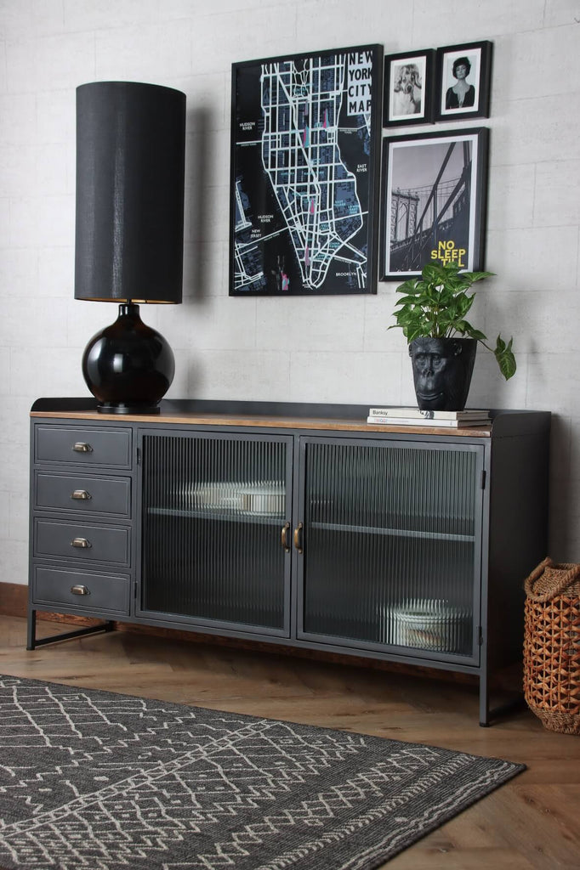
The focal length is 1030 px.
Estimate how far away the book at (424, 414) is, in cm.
293.2
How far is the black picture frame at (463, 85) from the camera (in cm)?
326.8
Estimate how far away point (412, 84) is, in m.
3.377
